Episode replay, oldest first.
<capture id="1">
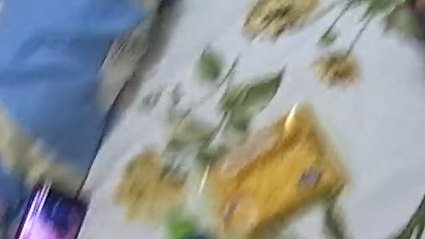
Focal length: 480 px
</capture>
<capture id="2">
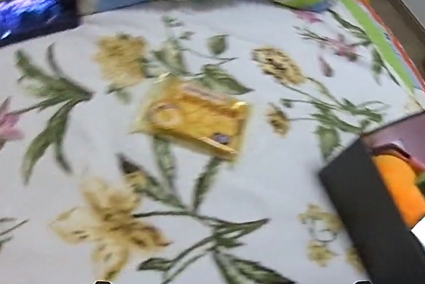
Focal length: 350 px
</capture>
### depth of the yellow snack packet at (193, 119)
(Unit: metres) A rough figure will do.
0.44 m

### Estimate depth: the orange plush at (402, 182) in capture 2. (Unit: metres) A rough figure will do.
0.41 m

